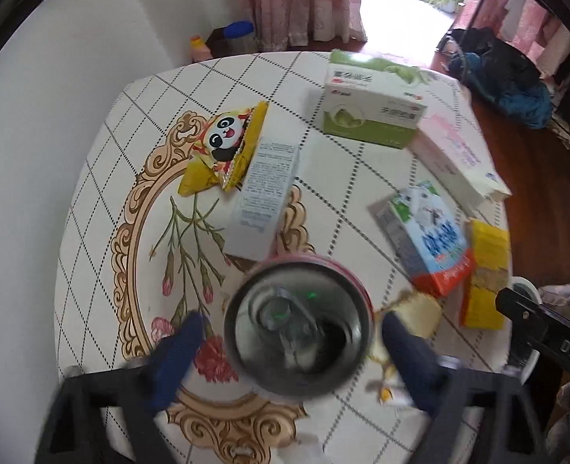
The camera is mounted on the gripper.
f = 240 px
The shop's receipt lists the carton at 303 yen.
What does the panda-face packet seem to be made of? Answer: It seems to be made of thin, flexible plastic film.
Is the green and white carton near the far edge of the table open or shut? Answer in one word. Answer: Shut
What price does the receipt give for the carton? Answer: The receipt gives a price of 303 yen.
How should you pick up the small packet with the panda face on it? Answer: Gently, by its yellow end
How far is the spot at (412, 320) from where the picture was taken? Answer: Approx. 16.0 centimetres
